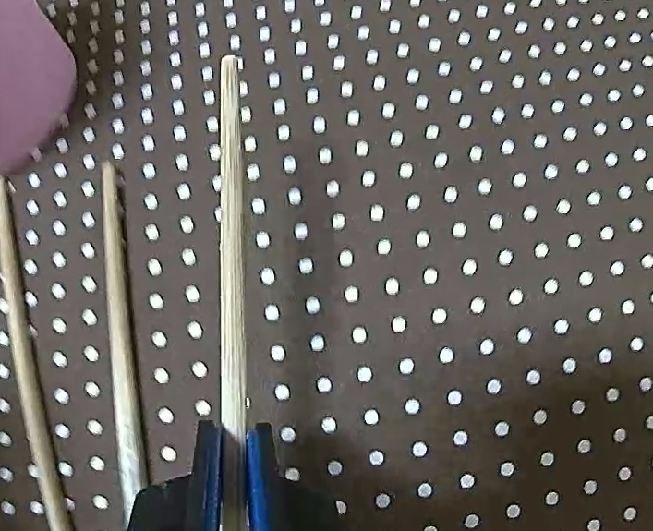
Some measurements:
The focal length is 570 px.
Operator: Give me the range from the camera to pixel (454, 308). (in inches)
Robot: 6.3 inches
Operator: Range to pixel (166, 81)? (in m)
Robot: 0.197 meters
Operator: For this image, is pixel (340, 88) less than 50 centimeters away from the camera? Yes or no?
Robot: yes
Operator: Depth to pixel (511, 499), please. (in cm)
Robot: 14.1 centimeters
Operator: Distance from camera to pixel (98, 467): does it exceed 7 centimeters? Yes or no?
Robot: yes
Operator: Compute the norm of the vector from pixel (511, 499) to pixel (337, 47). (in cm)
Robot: 15.6 centimeters
